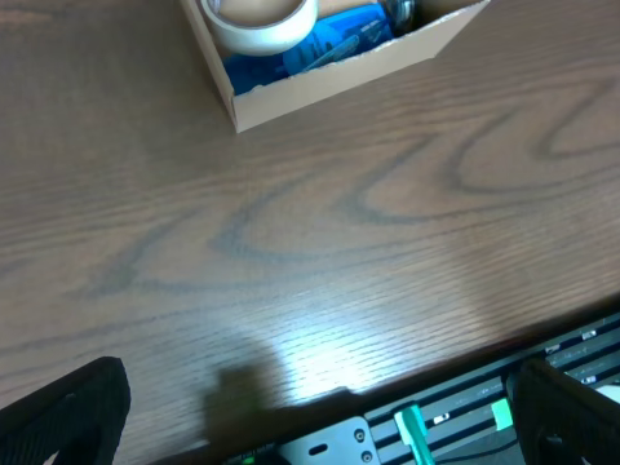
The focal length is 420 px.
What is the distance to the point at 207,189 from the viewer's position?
1.164 feet

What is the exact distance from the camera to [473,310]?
38.1 cm

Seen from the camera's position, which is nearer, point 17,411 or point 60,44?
point 17,411

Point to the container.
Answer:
(340,80)

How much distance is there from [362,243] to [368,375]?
0.116 m

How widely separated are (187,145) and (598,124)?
1.264ft

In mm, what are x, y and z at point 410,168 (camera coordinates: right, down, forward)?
(90, -57, 375)

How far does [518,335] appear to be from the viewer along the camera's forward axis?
385 millimetres

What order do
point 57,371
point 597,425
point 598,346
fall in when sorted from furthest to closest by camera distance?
point 598,346, point 57,371, point 597,425

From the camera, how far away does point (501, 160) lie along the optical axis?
0.386 m

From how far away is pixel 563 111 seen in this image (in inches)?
15.49

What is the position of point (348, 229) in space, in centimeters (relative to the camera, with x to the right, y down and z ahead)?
(3.3, -0.3, 36.8)

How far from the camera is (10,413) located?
6.6cm

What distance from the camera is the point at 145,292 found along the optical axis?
1.141ft

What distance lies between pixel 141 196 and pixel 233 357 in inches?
6.06

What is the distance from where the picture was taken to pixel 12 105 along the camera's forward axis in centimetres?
33.8

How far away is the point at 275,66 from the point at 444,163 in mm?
171
